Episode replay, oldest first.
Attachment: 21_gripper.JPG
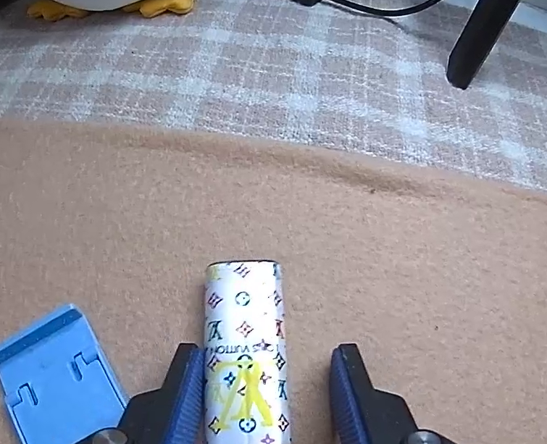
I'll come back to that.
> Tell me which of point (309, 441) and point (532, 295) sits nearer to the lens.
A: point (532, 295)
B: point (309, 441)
B
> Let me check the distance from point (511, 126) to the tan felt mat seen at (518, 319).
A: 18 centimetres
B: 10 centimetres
B
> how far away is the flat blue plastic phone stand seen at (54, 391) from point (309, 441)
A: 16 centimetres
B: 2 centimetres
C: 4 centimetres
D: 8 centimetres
D
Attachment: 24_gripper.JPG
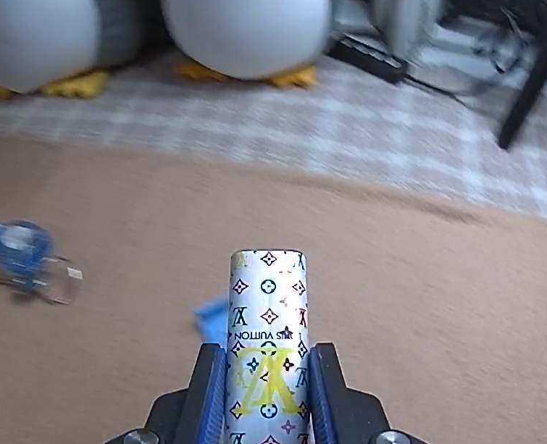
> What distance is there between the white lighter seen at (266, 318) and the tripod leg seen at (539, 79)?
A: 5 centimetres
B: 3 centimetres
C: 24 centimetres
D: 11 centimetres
C
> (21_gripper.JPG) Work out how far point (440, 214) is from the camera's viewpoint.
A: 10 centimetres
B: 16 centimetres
B
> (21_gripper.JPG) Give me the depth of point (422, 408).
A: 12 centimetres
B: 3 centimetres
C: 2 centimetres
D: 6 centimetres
A
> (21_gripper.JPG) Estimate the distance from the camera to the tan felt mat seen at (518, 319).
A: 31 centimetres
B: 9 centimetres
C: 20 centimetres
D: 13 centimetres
D
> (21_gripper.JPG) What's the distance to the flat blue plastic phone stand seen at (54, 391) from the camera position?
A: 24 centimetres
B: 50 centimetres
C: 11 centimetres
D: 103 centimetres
C
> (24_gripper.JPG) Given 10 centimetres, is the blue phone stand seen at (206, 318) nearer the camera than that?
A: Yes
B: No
B
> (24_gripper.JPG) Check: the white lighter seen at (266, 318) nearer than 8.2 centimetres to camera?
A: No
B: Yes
A
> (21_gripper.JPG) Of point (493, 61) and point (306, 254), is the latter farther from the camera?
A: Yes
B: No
B
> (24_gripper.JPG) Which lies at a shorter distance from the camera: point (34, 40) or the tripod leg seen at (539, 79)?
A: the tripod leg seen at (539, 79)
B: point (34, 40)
A
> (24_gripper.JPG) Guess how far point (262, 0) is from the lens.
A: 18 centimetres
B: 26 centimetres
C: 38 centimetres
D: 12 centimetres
B
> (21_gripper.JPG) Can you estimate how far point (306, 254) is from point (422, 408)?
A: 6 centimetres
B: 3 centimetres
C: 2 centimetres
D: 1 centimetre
A
